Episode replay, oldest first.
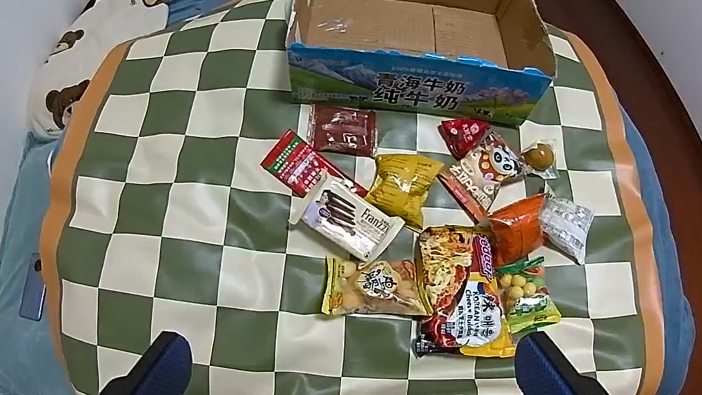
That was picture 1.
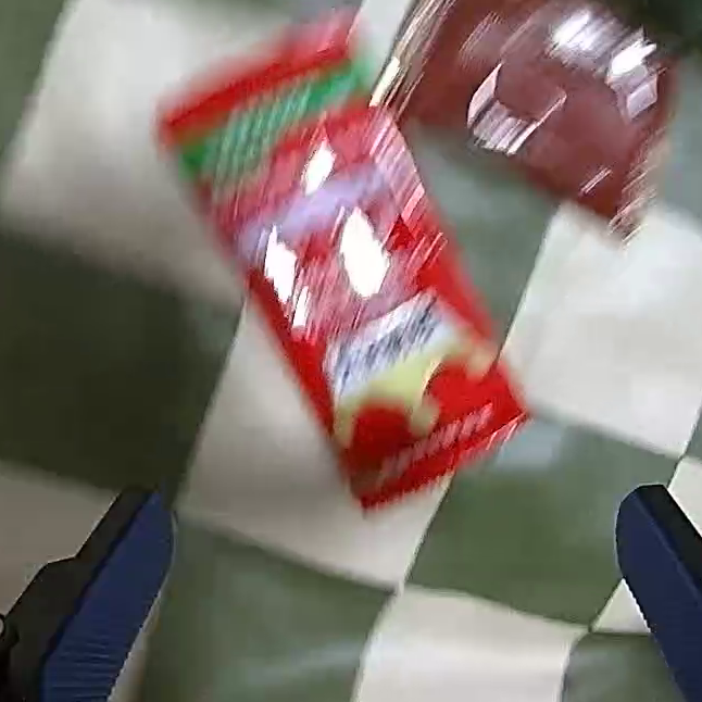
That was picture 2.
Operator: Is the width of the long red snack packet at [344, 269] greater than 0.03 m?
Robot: yes
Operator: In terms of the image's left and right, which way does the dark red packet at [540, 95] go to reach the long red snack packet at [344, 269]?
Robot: left
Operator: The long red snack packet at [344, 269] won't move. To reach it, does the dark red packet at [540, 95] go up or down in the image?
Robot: down
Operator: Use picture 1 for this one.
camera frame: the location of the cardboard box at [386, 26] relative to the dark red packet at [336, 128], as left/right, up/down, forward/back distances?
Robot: right 0.079 m, up 0.189 m and forward 0.058 m
